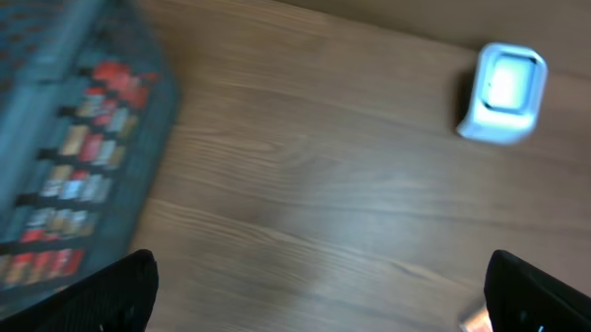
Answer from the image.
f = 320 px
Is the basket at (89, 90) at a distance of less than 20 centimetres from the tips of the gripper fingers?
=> No
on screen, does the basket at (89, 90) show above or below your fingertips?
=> Above
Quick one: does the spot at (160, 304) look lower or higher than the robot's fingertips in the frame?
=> Lower
